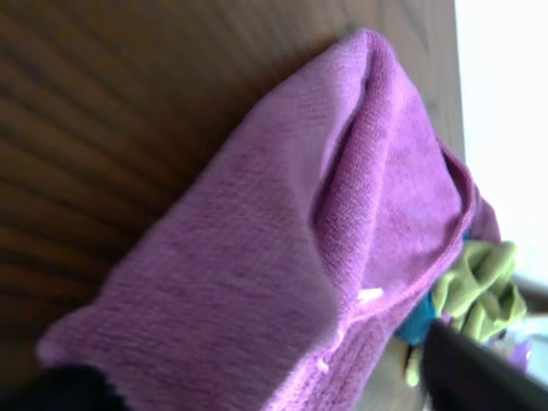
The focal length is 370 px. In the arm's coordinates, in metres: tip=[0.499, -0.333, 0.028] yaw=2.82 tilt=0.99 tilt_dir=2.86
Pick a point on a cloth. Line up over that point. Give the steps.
Cloth: at (255, 301)
Where the gripper would land: (271, 337)
Gap right in the image ~ -0.005 m
Gap up in the image ~ 0.015 m
Image right, in the arm's axes = (cos(yaw), sin(yaw)) = (cos(2.82), sin(2.82)) = (-0.949, 0.316)
Image up, in the arm's axes = (-sin(yaw), cos(yaw)) = (-0.316, -0.949)
Move = gap right * image right + gap up * image up = -0.005 * (-0.949, 0.316) + 0.015 * (-0.316, -0.949) = (0.000, -0.016) m
Goal = tip + move = (0.499, -0.333) + (0.000, -0.016) = (0.499, -0.349) m
Length of the move = sqrt(0.000**2 + (-0.016)**2) = 0.016 m
Lined up already (within 0.02 m)? 0.016 < 0.02, so yes
